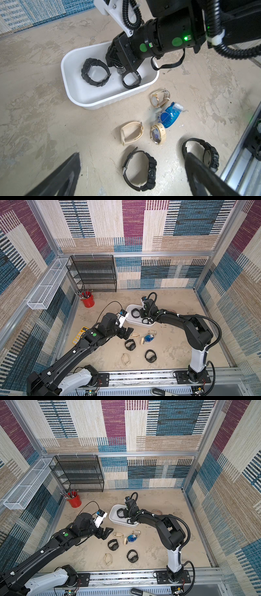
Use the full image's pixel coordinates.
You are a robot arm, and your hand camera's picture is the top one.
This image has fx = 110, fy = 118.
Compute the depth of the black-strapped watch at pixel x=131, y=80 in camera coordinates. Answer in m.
Around 0.350 m
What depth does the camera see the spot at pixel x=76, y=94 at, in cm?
Around 30.3 cm
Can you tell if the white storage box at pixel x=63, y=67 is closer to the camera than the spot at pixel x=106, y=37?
Yes
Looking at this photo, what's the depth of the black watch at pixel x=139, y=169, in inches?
Around 10.4 in
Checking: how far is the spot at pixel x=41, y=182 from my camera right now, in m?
Around 0.068 m
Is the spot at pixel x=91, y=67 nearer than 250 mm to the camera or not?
No
